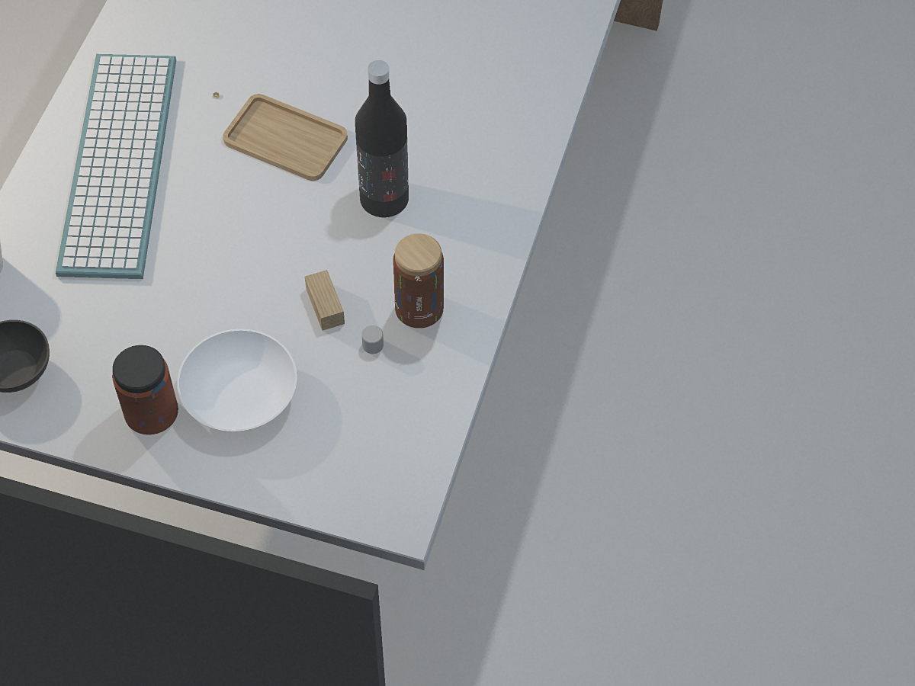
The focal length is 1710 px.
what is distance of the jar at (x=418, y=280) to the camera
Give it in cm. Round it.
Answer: The camera is 242 cm from the jar at (x=418, y=280).
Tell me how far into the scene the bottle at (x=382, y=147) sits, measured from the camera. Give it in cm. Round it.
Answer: Estimated at 249 cm.
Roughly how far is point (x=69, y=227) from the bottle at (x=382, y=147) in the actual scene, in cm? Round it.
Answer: I'd say 50 cm.
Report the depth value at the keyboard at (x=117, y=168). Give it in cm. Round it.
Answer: It's about 266 cm away.
